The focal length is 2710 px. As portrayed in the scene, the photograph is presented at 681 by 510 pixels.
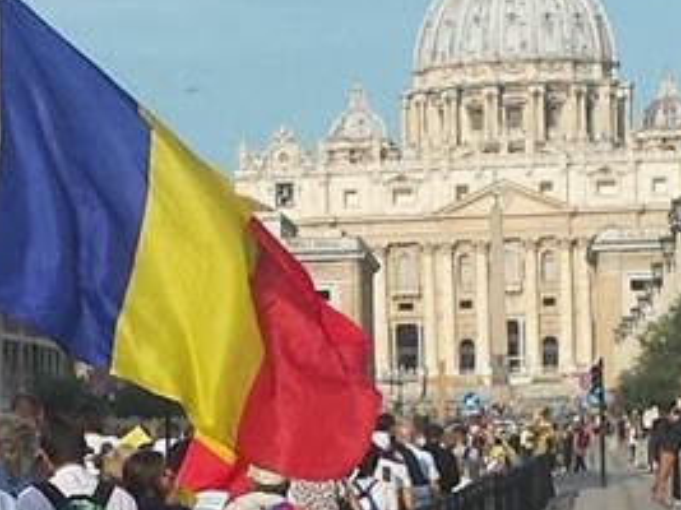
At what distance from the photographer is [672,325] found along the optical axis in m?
67.1

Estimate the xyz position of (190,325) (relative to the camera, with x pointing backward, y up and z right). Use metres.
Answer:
(-8.21, -0.21, -0.46)

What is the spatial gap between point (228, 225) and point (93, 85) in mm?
691

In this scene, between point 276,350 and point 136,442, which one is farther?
point 136,442

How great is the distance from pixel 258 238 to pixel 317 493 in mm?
5680

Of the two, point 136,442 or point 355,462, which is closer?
point 355,462

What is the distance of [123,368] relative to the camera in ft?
25.9

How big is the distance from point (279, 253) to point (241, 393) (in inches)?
33.7

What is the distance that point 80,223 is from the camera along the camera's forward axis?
7.88 metres

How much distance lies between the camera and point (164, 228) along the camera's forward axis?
26.9ft

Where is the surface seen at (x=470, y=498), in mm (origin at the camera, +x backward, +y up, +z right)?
(-20990, -1874, 997)

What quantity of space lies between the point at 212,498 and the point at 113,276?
707cm

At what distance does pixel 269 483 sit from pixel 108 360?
5.25 metres

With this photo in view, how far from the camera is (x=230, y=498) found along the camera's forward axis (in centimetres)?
1268

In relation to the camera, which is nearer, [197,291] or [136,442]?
[197,291]

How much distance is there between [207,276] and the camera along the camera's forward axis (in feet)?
27.2

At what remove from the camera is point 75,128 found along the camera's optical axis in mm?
7907

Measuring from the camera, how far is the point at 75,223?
25.8ft

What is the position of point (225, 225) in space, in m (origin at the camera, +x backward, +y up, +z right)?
(-8.45, 0.09, -0.36)

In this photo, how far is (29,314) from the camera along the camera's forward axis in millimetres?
7564

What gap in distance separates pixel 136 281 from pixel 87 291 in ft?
0.60
